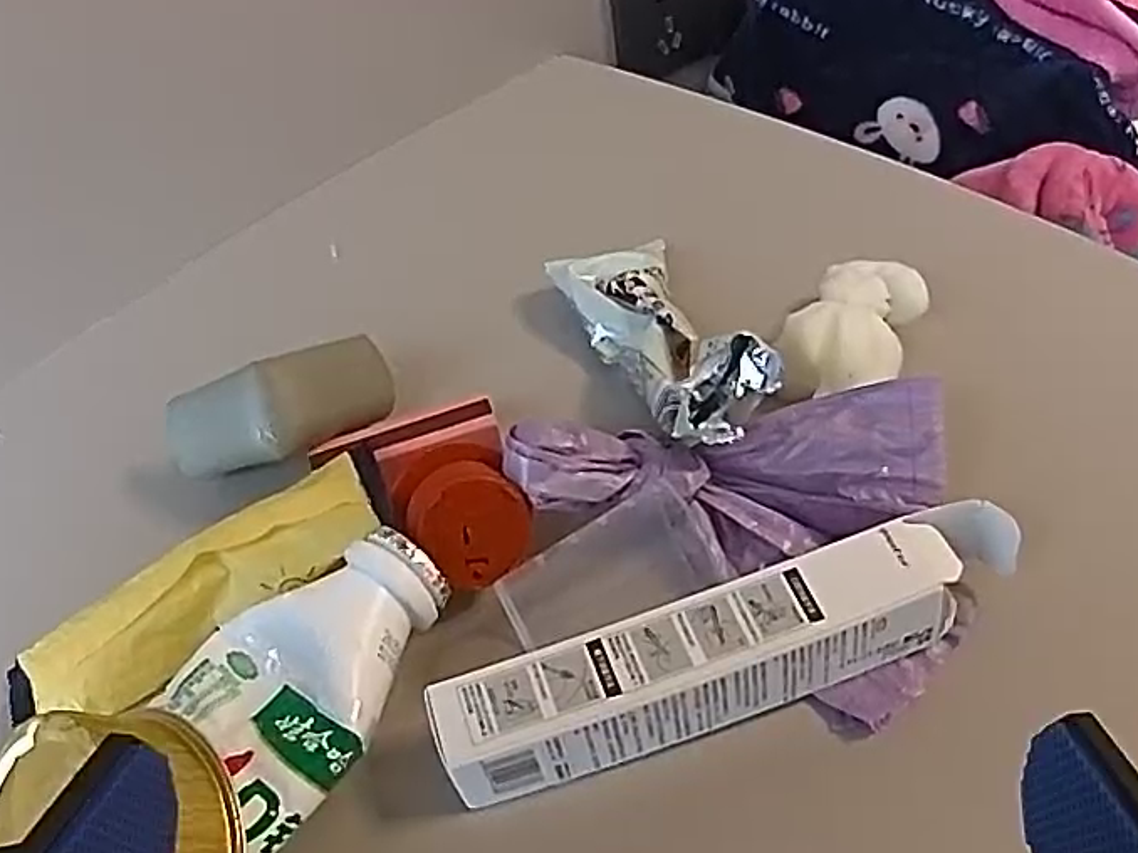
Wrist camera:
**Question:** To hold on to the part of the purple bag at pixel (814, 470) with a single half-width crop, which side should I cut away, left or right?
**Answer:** Left

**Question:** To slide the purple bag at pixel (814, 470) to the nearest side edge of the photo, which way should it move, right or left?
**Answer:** Right

